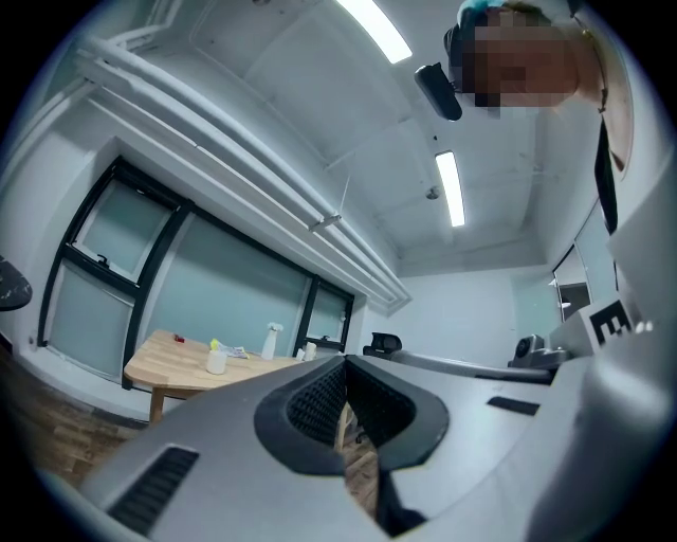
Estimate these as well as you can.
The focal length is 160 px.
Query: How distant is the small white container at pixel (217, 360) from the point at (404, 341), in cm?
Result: ~284.2 centimetres
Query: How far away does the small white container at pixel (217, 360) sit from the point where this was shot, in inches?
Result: ~20.8 inches
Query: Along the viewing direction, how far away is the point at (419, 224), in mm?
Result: ~2683 millimetres
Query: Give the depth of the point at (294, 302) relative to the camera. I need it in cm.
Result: ~185.8 centimetres
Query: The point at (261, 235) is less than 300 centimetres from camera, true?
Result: yes
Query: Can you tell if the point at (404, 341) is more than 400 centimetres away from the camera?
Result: no
